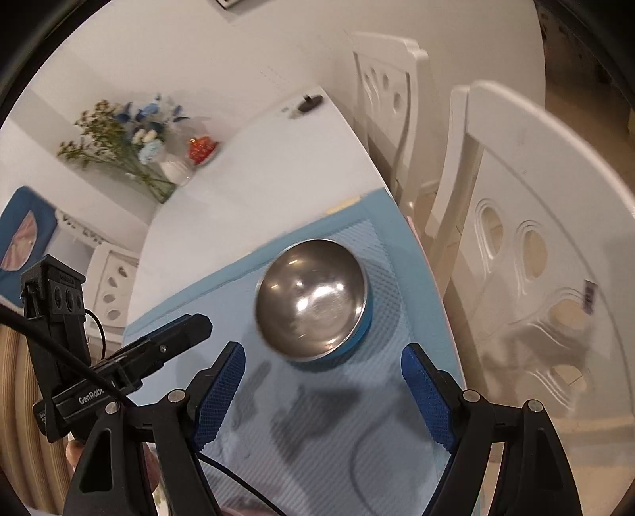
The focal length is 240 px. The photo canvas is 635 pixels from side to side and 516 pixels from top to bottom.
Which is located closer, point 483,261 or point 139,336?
point 483,261

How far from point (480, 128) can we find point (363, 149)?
0.260 metres

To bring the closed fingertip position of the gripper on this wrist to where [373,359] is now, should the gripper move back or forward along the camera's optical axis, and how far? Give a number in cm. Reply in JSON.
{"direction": "forward", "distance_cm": 10.0}

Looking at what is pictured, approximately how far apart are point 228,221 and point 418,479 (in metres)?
0.518

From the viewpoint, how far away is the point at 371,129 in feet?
1.808

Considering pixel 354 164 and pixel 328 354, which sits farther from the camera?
pixel 354 164

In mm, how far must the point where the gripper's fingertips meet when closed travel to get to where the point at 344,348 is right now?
73

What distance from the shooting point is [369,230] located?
0.942ft

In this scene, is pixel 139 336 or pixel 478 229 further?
pixel 139 336

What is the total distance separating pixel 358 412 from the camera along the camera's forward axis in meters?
0.214

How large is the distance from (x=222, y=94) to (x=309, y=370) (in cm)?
84.2

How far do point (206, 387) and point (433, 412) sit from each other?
0.279 feet

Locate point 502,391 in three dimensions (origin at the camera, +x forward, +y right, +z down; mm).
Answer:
(225, 235, 140)

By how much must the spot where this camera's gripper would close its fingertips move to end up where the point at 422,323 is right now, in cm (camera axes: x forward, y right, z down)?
(8.8, 9.7, 0.4)

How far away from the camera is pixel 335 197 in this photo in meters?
0.356

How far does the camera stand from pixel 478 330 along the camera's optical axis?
0.271 metres

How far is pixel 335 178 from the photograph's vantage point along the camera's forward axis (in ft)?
1.234

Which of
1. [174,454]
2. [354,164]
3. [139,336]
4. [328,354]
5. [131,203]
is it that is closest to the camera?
[174,454]

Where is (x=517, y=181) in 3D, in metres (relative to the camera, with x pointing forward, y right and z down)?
(0.139, 0.163, -0.083)

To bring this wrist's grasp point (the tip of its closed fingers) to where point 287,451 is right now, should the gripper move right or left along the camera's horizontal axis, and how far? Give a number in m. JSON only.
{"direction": "left", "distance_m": 0.038}

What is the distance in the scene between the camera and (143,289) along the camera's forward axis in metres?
0.570

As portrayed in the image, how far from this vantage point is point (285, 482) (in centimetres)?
21.0

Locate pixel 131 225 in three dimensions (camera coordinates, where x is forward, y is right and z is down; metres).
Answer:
(0.734, -0.744, -0.223)

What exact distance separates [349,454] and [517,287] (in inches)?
9.33

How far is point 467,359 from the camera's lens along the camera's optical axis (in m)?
0.307

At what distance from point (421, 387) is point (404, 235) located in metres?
0.201

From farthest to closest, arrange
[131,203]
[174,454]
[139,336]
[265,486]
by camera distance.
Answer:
[131,203] > [139,336] > [265,486] > [174,454]
